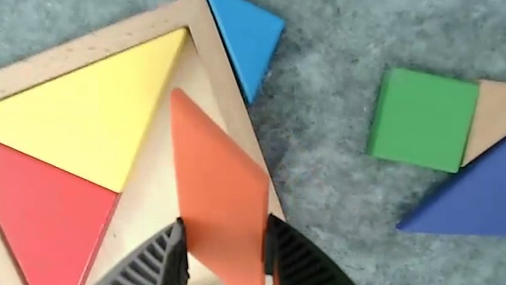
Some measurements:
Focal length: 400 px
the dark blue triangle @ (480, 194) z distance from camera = 156 millimeters
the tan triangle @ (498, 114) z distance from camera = 152 millimeters
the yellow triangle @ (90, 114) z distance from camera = 159 millimeters
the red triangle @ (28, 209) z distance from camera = 166 millimeters
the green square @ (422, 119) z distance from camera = 150 millimeters
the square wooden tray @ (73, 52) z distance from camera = 152 millimeters
